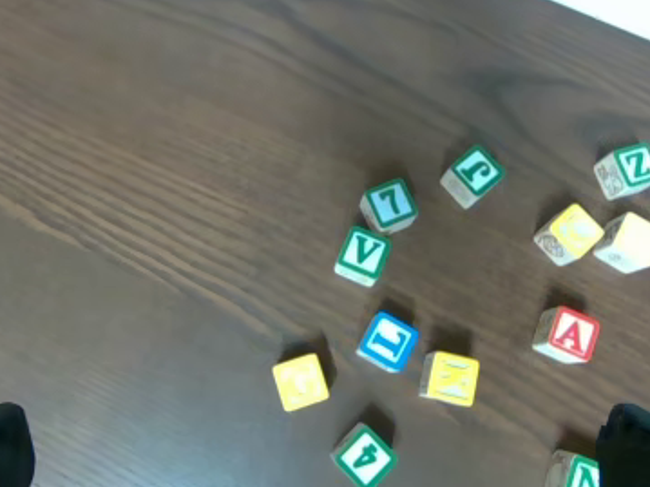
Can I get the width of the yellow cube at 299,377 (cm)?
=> 3.0cm
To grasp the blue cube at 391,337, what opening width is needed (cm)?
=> 3.2cm
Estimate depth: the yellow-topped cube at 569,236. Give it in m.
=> 0.410m
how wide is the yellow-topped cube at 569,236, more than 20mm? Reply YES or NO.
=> YES
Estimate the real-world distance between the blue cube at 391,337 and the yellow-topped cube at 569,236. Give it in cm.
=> 14.5cm
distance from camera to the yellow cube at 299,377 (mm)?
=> 382mm
